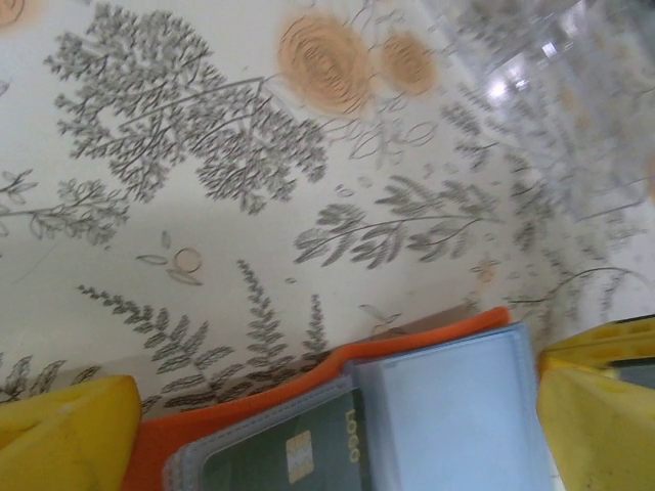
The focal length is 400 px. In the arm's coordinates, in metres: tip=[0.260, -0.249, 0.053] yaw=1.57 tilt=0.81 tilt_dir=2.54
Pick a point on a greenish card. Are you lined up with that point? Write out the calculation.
Greenish card: pixel (312, 452)
Where the gripper would land if lowered straight down: (276, 374)
Offset right in the image ≈ 0.004 m
Offset up in the image ≈ -0.019 m
Image right, in the arm's axes = (cos(yaw), sin(yaw)) = (cos(1.57), sin(1.57)) = (0.001, 1.000)
Image up, in the arm's axes = (-sin(yaw), cos(yaw)) = (-1.000, 0.001)
Move = offset right × image right + offset up × image up = 0.004 × (0.001, 1.000) + (-0.019) × (-1.000, 0.001) = (0.019, 0.004) m
New position = tip + move = (0.260, -0.249) + (0.019, 0.004) = (0.279, -0.245) m
Length of the move = √(0.019² + 0.004²) = 0.019 m
Lined up (within 0.02 m)? 0.019 < 0.02, so yes
